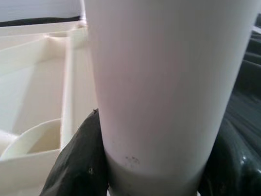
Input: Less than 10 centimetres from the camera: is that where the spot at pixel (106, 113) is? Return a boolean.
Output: True
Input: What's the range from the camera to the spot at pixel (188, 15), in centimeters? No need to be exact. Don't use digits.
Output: Four centimetres.
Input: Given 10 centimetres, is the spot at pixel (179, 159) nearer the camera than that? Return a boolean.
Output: True
